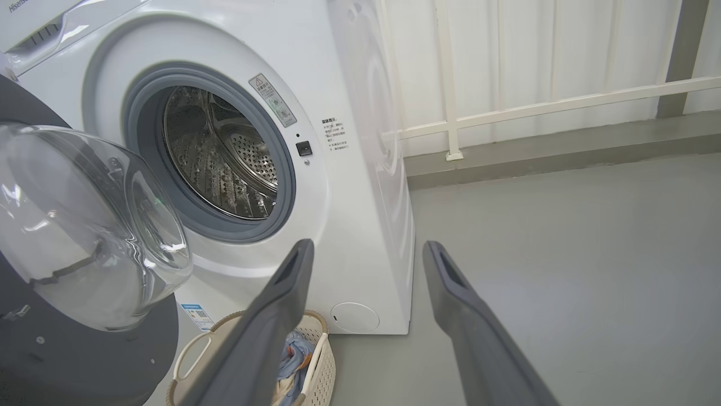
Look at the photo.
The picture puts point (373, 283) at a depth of 0.517 m.
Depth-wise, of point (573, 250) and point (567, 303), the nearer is point (567, 303).
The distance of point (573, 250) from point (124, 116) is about 1.006 m.
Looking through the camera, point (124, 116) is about 0.456 m away.
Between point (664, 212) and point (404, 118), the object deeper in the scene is point (404, 118).
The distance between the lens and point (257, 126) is 0.412 m.
